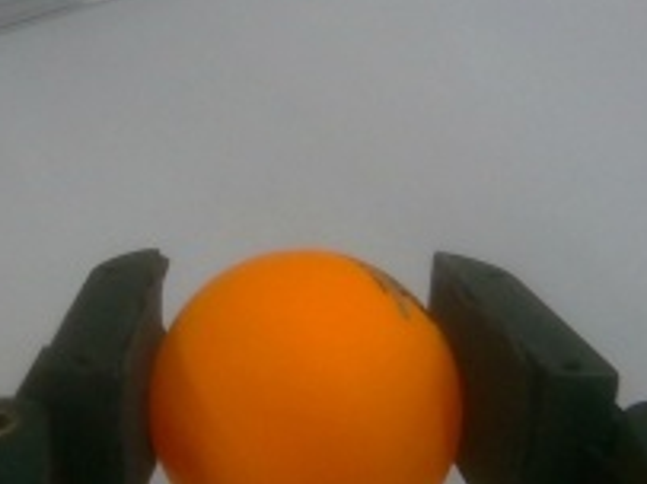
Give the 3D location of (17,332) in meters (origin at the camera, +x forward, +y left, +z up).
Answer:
(0.189, 0.088, -0.026)

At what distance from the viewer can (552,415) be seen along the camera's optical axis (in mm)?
72

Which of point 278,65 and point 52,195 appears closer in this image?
point 52,195

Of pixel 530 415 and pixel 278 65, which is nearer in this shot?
pixel 530 415

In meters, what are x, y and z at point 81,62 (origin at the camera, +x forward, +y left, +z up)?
(0.266, 0.096, 0.072)

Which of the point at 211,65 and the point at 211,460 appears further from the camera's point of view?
the point at 211,65

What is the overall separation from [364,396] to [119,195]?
169 millimetres

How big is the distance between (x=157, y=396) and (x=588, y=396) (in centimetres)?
4.6

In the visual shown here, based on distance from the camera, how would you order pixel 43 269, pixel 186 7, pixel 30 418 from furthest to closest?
1. pixel 186 7
2. pixel 43 269
3. pixel 30 418

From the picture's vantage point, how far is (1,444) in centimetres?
6.0

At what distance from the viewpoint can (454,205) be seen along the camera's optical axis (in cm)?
23.7

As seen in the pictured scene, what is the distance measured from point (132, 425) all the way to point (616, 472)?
0.05m

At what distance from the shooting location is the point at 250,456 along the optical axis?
0.246 feet

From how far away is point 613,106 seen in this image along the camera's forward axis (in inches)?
10.86

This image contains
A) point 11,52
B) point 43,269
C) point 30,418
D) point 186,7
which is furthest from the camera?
point 186,7

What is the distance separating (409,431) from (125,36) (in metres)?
0.24

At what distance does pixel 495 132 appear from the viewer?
0.26 meters

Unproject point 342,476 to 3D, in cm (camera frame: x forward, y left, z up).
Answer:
(7.5, -0.2, -2.5)

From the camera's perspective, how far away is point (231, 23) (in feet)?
0.95

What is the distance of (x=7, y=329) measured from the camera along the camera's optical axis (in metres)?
0.19

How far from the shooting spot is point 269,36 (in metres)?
0.29

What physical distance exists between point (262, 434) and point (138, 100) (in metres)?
0.20

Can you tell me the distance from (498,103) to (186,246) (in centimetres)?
13.3
